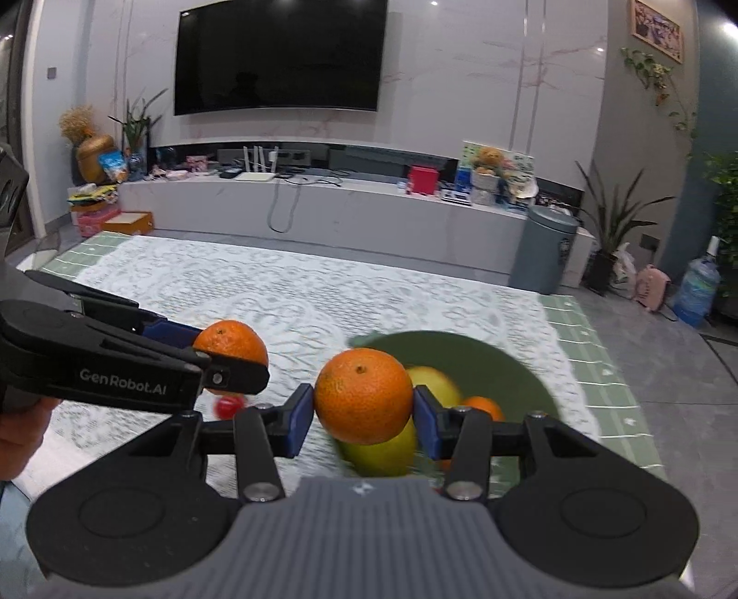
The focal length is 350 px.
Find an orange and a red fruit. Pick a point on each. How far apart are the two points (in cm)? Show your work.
Orange: at (362, 398), depth: about 12.8 cm
Red fruit: at (226, 404), depth: about 30.5 cm
Difference across the image: about 14.2 cm
Depth difference = 30.5 - 12.8 = 17.7 cm
Distance = sqrt(difference across the image^2 + depth difference^2) = sqrt(14.2^2 + 17.7^2) = 22.7 cm
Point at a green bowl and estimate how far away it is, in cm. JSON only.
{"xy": [480, 369], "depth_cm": 32.5}
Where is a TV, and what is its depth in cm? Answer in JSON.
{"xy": [242, 53], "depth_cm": 138.9}
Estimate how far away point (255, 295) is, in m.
0.52
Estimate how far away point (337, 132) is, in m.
1.68
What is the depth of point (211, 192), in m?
1.68
